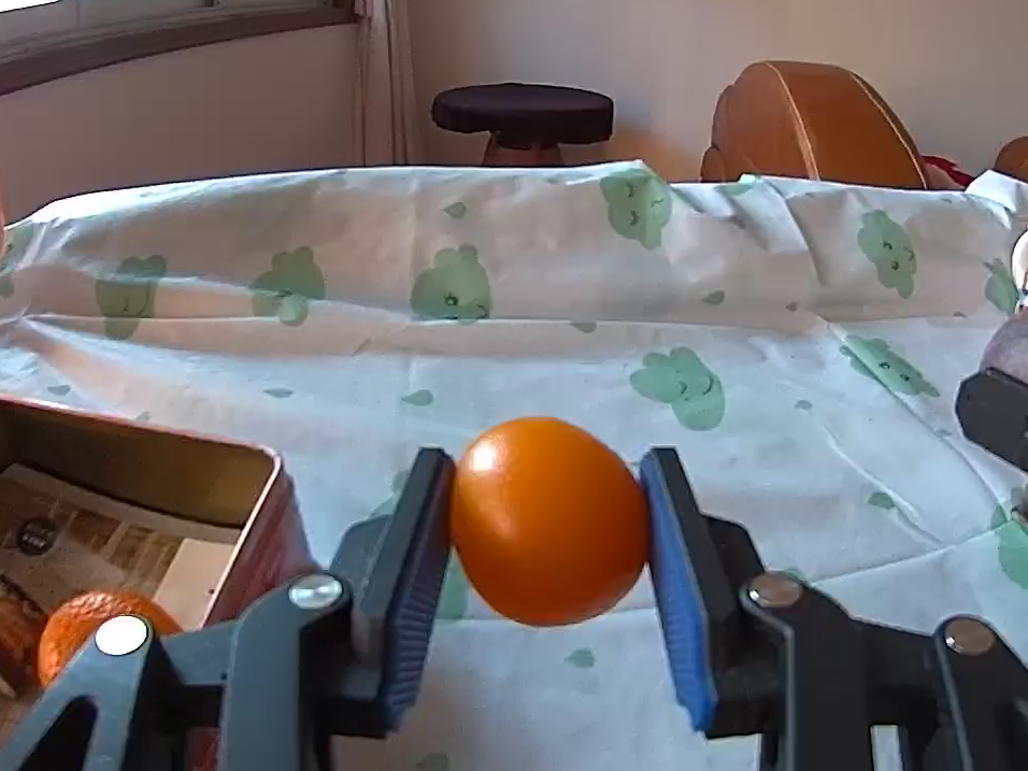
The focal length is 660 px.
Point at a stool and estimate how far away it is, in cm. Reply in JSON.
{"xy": [523, 115], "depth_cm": 194.7}
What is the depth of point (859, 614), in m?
0.183
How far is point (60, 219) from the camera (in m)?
0.335
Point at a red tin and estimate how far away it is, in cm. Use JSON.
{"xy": [248, 459], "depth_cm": 18.3}
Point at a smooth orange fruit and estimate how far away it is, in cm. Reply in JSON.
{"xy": [550, 518], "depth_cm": 10.0}
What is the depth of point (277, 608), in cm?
7.1
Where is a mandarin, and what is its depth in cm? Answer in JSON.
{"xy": [67, 632], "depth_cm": 11.8}
